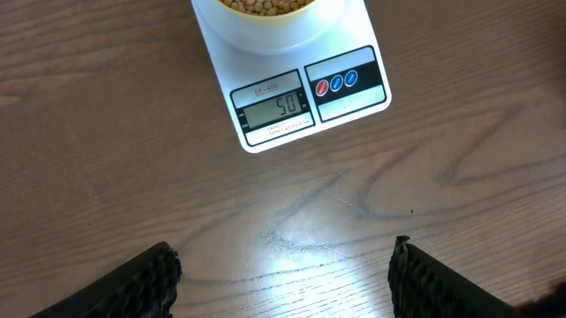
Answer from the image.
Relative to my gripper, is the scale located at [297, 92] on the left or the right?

right

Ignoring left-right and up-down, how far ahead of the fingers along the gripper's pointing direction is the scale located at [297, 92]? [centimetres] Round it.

20 centimetres

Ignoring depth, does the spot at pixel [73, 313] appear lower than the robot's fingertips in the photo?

yes

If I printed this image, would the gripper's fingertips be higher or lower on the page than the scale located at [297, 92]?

lower

